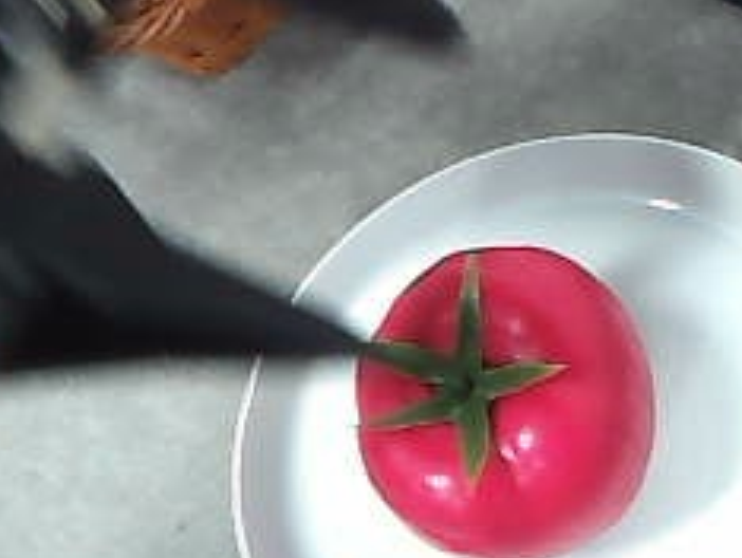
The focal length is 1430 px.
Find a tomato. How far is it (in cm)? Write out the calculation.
Pixel: (505, 394)
Opposite edges: (359, 405), (654, 405)
Apparent span = 654 - 359 = 295 px
Physical span ≈ 7.3 cm
Distance = focal length × physical span / apparent span = 1430 × 7.3 / 295 = 35.4 cm
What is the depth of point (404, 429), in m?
0.348
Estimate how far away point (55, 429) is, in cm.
46.1
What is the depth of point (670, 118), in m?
0.439
